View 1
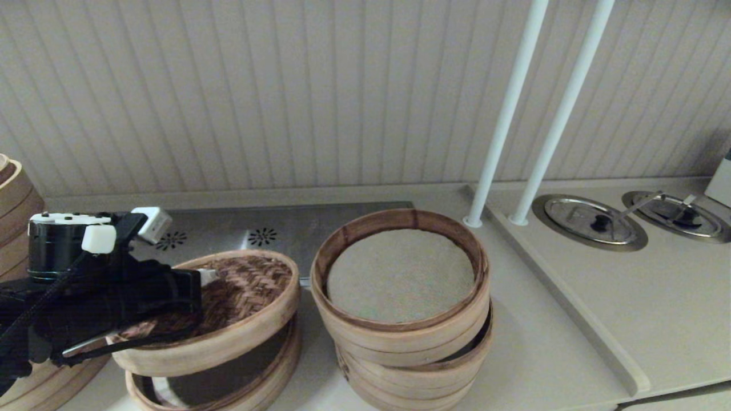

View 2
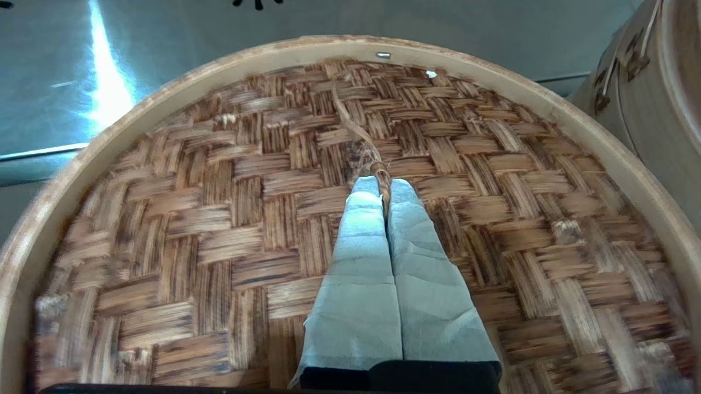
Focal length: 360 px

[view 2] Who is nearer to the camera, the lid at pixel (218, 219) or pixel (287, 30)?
lid at pixel (218, 219)
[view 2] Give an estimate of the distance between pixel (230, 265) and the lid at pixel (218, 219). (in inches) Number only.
0.9
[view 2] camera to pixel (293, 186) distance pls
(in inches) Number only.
6.5
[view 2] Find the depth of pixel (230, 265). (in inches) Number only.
5.5
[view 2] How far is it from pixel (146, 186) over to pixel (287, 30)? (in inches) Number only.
10.8
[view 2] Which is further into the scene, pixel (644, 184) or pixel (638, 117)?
pixel (638, 117)
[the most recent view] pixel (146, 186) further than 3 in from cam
yes
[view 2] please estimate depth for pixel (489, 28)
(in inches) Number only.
17.0
